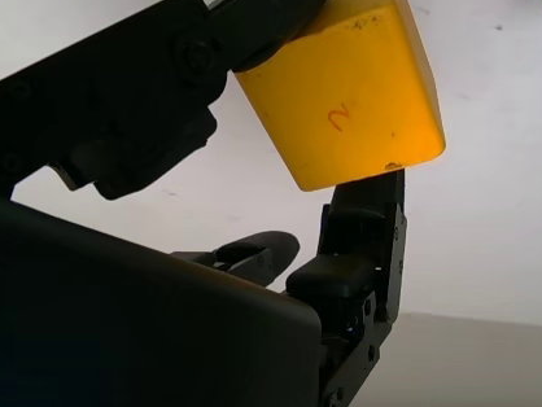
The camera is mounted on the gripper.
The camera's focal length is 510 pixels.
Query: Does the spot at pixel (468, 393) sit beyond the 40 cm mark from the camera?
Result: yes
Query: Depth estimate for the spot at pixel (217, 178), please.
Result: 41.8 cm
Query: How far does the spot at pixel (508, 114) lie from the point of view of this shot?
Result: 32.5 cm
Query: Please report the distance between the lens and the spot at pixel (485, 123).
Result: 33.5 cm
